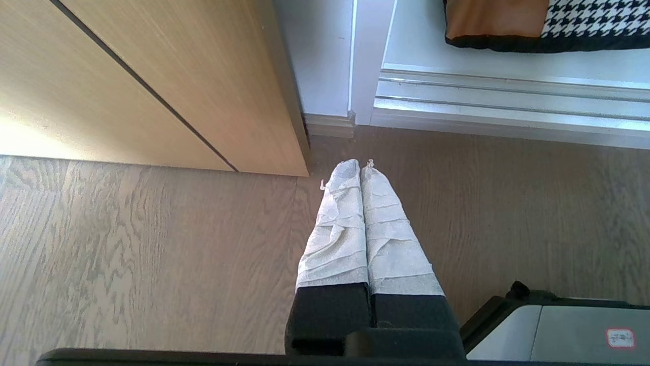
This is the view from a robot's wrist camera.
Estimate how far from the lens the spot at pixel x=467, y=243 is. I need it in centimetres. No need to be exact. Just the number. 67
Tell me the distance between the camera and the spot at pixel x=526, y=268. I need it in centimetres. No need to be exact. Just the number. 66
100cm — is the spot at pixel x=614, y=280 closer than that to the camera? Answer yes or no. yes
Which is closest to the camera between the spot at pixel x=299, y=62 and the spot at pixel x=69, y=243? spot at pixel x=299, y=62
